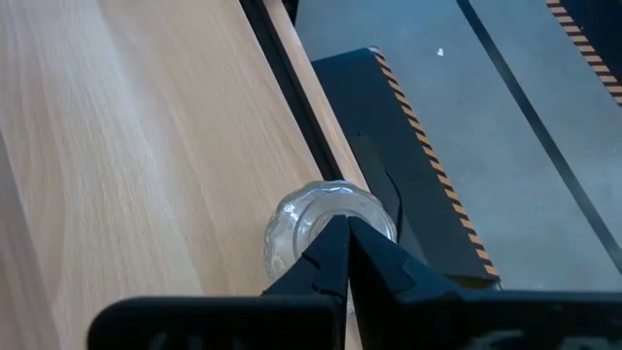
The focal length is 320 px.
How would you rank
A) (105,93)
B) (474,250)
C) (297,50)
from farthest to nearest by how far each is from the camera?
(474,250), (297,50), (105,93)

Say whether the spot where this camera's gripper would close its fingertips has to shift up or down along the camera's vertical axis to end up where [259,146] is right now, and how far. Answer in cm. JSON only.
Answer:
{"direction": "up", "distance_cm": 4.0}

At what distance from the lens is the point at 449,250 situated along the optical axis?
119.8 cm

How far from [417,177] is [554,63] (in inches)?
41.34

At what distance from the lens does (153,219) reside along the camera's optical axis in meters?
0.22

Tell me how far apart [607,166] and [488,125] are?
626mm

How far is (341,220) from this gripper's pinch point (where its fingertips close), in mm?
11

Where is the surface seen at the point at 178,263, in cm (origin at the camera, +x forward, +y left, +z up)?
(21.1, 9.4, -6.0)

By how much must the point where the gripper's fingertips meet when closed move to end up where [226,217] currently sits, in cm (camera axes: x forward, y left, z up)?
(11.5, 7.5, -1.2)

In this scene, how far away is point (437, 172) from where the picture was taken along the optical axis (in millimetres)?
1286

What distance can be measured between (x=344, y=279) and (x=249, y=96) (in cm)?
21.5

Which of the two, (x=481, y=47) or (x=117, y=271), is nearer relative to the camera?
(x=117, y=271)

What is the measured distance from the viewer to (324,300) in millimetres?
35

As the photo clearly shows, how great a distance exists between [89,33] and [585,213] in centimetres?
178.5

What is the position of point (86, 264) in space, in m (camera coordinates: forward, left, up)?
(0.201, 0.149, -0.058)

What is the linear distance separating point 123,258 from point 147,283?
0.075 feet

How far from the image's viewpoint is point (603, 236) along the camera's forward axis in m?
1.35

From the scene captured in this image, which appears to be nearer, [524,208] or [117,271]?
[117,271]

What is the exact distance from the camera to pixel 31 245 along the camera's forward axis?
0.20 m

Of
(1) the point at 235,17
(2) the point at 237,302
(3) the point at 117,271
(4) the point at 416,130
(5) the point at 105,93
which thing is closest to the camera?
(2) the point at 237,302

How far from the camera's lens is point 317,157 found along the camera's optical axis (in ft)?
0.84

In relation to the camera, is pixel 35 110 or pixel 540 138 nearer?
pixel 35 110

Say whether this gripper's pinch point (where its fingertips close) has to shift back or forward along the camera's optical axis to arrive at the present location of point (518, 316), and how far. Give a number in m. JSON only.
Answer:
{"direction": "back", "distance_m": 0.075}

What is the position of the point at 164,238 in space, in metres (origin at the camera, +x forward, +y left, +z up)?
(0.213, 0.104, -0.043)

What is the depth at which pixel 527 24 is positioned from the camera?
1637 millimetres

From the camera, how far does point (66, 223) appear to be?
205mm

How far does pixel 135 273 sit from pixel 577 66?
6.986 feet
